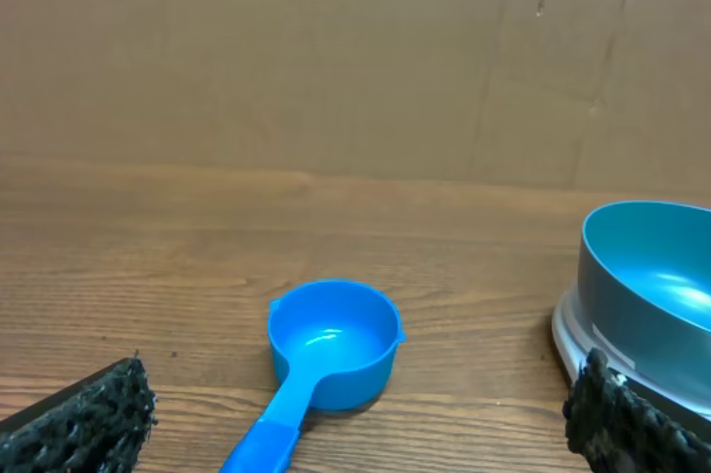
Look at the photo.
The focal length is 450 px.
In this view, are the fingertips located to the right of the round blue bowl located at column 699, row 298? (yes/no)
No
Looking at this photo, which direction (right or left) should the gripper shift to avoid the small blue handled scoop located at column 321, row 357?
right
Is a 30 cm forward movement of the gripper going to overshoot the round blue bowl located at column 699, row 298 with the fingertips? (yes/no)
Yes
